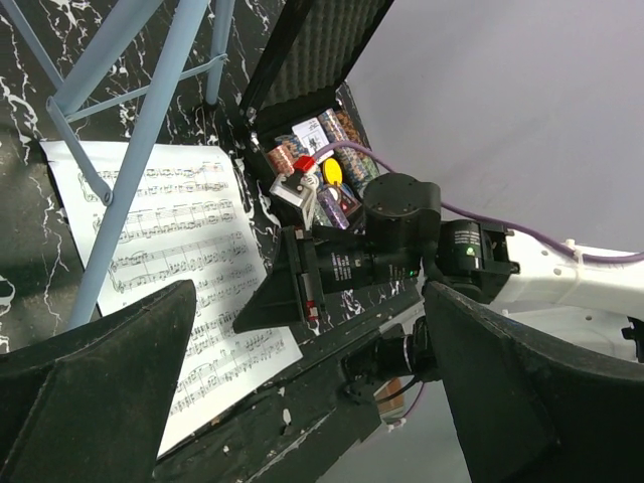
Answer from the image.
Operator: In a depth image where larger numbers mean farther from the camera, which would have the smaller value, the stand leg at x=153, y=113 or the page at x=186, y=230?
Robot: the stand leg
Operator: To make the stand leg at x=153, y=113 as far from the camera as the page at x=186, y=230, which way would the stand leg at x=153, y=113 need to move, away from the camera or toward the camera?
Robot: away from the camera
Operator: If the image is split into two equal columns numbered 0 and 1 from the left, which holds the stand leg at x=153, y=113, column 0 or column 1?
Robot: column 0
Operator: If someone blew on the stand leg at x=153, y=113 from the side facing away from the middle of the photo, which way would it drift in the image, left or right?
Robot: right
